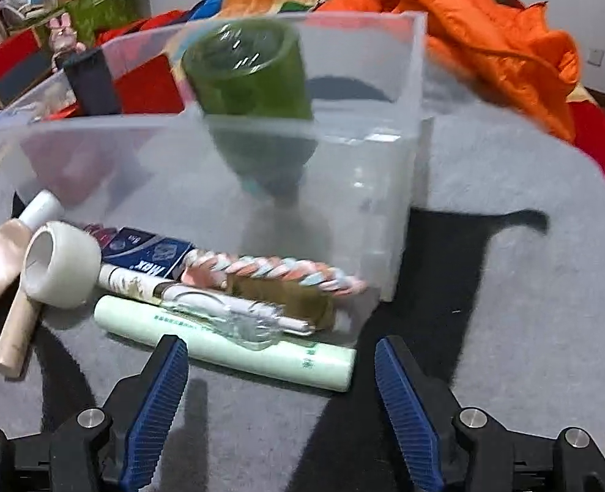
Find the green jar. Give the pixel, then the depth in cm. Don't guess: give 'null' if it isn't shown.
x=249, y=74, 10.8 cm

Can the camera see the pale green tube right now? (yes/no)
Yes

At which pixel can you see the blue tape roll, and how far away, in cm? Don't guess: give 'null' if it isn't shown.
null

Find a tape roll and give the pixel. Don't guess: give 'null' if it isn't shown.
x=63, y=267

